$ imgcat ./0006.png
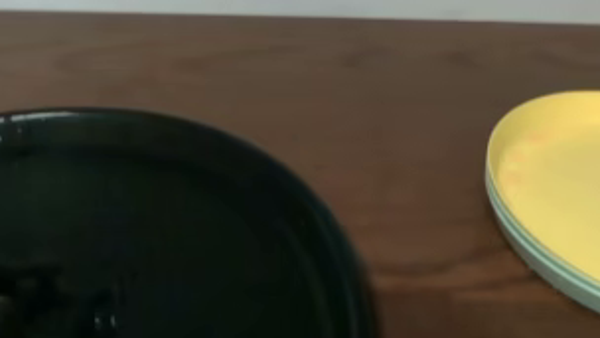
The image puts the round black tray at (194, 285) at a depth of thirty-three centimetres.
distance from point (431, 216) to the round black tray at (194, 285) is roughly fourteen centimetres
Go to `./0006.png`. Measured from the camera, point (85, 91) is forty-nine centimetres away.
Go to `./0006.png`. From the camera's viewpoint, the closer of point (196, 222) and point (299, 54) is point (196, 222).
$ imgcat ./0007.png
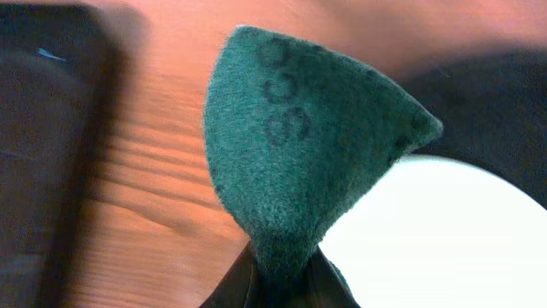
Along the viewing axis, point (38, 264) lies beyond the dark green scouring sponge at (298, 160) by thirteen centimetres.
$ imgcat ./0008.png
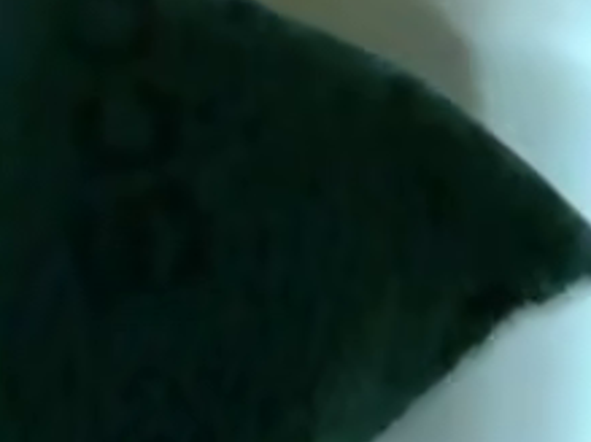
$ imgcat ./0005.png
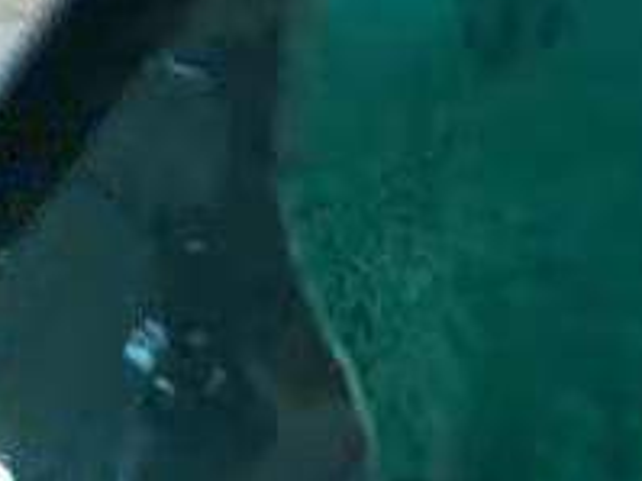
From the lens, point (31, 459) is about twenty centimetres away.
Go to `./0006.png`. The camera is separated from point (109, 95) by forty-nine centimetres.
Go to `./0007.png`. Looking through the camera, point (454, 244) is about eighteen centimetres away.
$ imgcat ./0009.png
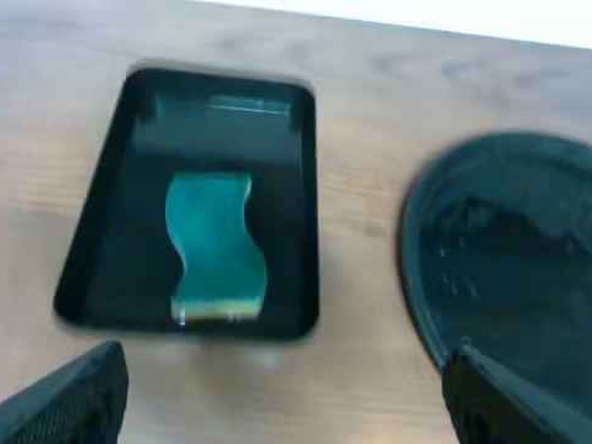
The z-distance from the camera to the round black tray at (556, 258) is forty centimetres.
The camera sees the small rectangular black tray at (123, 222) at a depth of thirty-four centimetres.
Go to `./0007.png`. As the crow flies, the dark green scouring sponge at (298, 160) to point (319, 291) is three centimetres.
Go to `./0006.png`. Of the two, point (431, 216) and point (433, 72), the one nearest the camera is point (431, 216).
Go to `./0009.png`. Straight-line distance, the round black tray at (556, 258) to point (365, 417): twenty-five centimetres.
